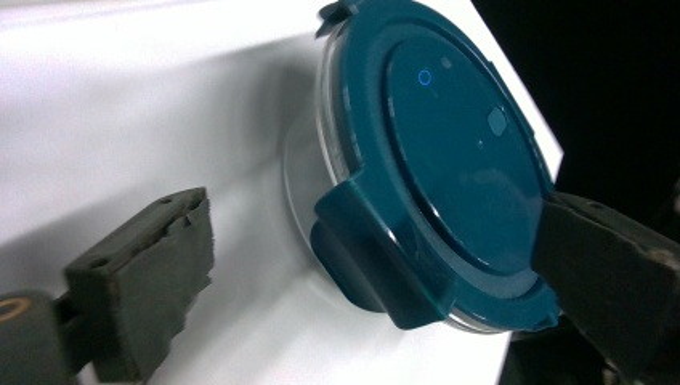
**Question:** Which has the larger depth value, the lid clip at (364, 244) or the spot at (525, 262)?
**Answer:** the spot at (525, 262)

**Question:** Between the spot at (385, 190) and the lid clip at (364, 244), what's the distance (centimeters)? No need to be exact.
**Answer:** 2 cm

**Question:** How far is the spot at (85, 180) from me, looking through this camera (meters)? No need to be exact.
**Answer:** 0.12 m

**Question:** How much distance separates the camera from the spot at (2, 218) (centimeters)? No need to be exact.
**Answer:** 10 cm

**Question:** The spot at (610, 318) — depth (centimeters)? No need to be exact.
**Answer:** 7 cm

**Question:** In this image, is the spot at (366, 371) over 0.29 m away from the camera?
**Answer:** no

